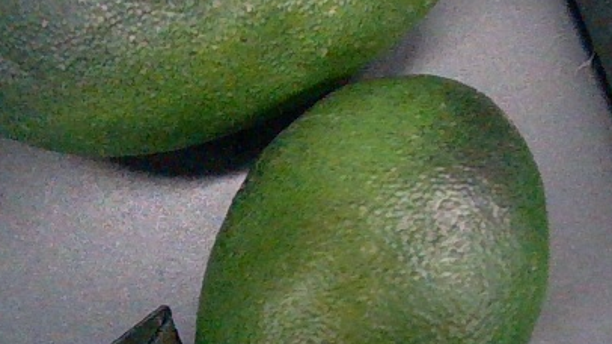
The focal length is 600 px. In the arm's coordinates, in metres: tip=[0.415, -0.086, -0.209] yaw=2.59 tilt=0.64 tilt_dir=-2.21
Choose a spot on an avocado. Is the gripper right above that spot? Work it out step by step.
Avocado: pixel (373, 319)
Going straight down, the gripper lands at: (413, 323)
Offset right in the image ≈ -0.008 m
Offset up in the image ≈ 0.002 m
Image right, in the arm's axes = (cos(yaw), sin(yaw)) = (cos(2.59), sin(2.59)) = (-0.852, 0.524)
Image up, in the arm's axes = (-sin(yaw), cos(yaw)) = (-0.524, -0.852)
Move = offset right · image right + offset up · image up = -0.008 · (-0.852, 0.524) + 0.002 · (-0.524, -0.852) = (0.006, -0.006) m
New position = tip + move = (0.415, -0.086) + (0.006, -0.006) = (0.421, -0.092) m
Distance to move = √(0.006² + (-0.006)²) = 0.008 m
Lined up (within 0.02 m)? 0.008 < 0.02, so yes
